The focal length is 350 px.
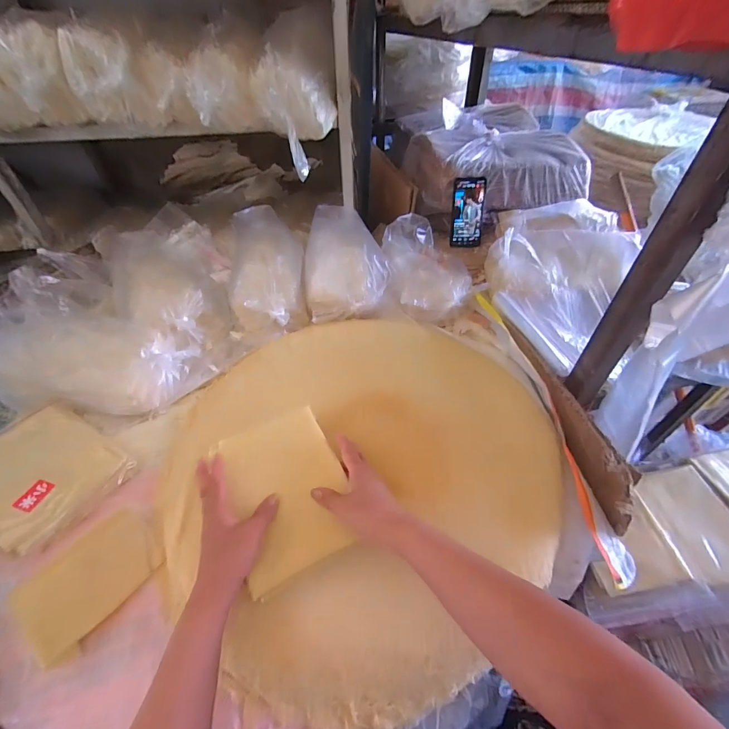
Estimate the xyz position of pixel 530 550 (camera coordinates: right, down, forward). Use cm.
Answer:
(20.3, 22.8, 42.9)

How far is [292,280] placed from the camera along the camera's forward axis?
69.1 cm

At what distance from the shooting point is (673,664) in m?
0.673

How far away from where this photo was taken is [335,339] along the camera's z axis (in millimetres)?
664

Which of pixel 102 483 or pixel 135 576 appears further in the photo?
pixel 102 483

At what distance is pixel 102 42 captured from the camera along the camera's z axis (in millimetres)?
568

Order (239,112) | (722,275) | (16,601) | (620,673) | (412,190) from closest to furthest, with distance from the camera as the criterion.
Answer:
1. (620,673)
2. (722,275)
3. (16,601)
4. (239,112)
5. (412,190)

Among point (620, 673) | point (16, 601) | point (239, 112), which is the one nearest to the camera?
point (620, 673)

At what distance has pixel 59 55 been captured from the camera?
58.3 cm

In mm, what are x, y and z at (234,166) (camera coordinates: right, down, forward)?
(-612, -936, 1656)

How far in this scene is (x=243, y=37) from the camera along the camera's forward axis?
0.649m

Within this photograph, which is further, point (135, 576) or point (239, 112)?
point (239, 112)

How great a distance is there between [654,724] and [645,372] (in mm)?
398

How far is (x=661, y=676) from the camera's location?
0.738 feet

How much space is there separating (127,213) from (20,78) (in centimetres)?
35.0

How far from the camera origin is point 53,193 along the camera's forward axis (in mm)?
983

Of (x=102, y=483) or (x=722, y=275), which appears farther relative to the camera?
(x=102, y=483)

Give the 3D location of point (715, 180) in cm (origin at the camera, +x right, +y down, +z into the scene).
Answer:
(34.4, -18.0, 34.3)

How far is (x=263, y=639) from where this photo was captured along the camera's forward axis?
1.204ft

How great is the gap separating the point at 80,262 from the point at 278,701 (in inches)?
33.72

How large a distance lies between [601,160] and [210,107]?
1.612 metres

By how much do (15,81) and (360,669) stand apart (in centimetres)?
100.5

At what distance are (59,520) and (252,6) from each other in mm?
1155
